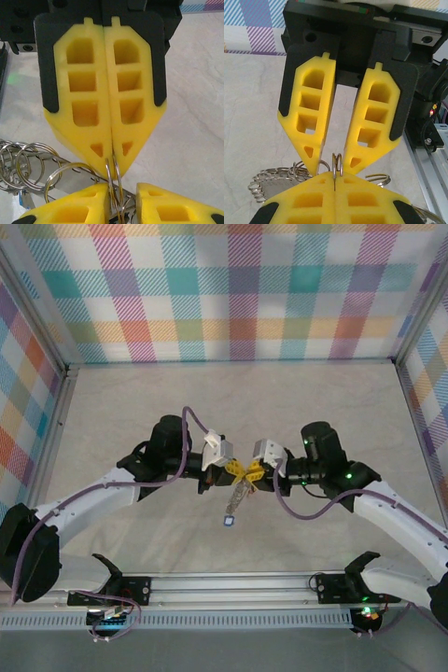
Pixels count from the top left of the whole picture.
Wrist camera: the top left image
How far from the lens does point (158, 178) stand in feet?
1.000

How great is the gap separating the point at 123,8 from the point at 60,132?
56 millimetres

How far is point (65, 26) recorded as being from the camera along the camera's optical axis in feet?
0.262

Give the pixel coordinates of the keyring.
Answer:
(112, 169)

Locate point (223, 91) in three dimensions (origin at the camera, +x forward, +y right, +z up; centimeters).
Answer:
(42.3, 23.6, 4.4)

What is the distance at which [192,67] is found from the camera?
0.473 m

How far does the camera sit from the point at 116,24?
83 millimetres

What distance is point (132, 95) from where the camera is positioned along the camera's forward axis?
8.4cm

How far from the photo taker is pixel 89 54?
8.4 centimetres

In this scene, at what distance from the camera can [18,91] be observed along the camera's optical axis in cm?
41.8

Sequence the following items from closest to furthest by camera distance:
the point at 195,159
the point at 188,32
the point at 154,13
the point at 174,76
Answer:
1. the point at 154,13
2. the point at 195,159
3. the point at 174,76
4. the point at 188,32

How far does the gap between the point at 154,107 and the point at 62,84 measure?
3.8cm

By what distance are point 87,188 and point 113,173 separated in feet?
0.041

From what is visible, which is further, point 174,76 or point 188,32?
point 188,32

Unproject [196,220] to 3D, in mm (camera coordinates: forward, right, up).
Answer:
(59, 25, -33)

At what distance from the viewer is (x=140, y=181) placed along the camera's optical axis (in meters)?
0.301

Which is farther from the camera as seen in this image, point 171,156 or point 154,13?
point 171,156

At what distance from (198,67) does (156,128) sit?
0.215m
